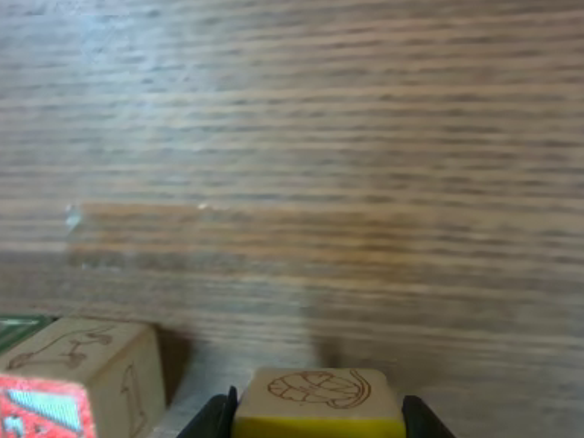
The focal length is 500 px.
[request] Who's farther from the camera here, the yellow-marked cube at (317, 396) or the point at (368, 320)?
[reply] the point at (368, 320)
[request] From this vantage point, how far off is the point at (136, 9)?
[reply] 0.115 metres
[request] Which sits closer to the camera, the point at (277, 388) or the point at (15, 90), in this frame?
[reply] the point at (277, 388)
